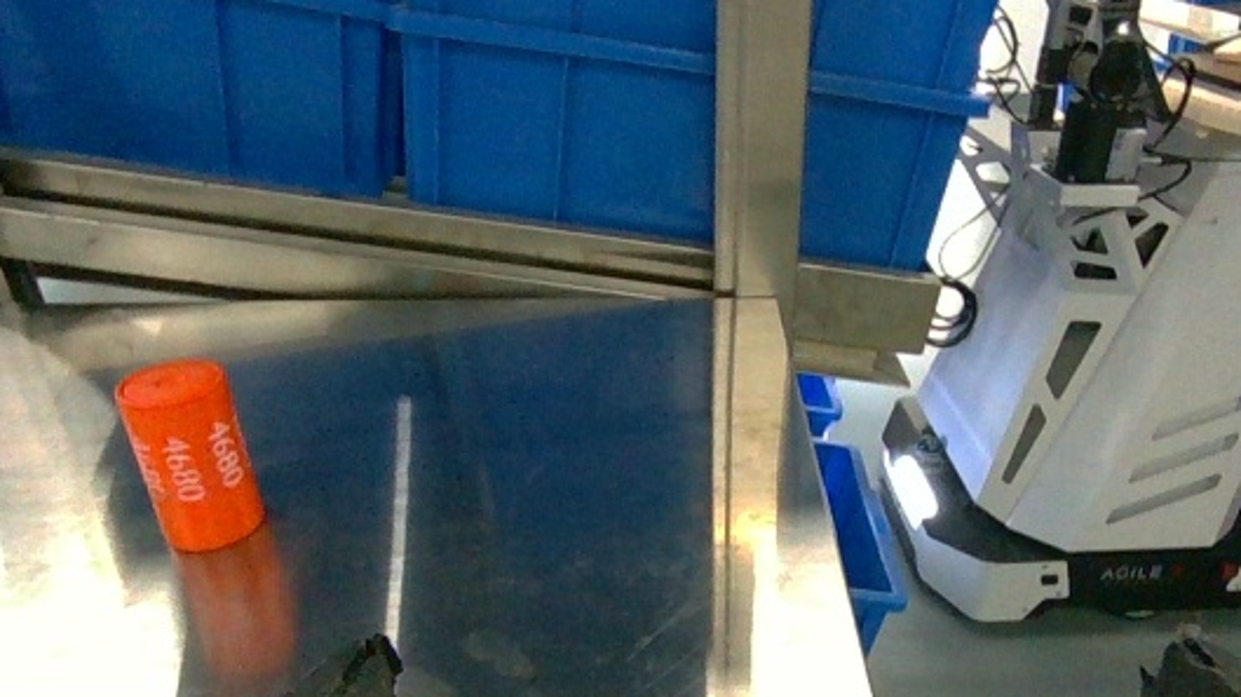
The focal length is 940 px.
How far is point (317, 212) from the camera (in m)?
0.76
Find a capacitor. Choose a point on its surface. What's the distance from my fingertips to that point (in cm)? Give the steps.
Where the fingertips would meet: pixel (764, 667), depth ≈ 10.1 cm
Capacitor: pixel (188, 458), depth ≈ 43.4 cm
Ahead = object depth - fingertip depth = 43.4 - 10.1 = 33.3 cm
Right of the fingertips ≈ -23.8 cm
Down from the fingertips ≈ -2.1 cm
Straight-line distance = sqrt(ahead^2 + right^2 + down^2) = sqrt(33.3^2 + (-23.8)^2 + (-2.1)^2) = 41.0 cm
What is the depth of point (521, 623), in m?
0.41
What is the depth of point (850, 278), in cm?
79.8
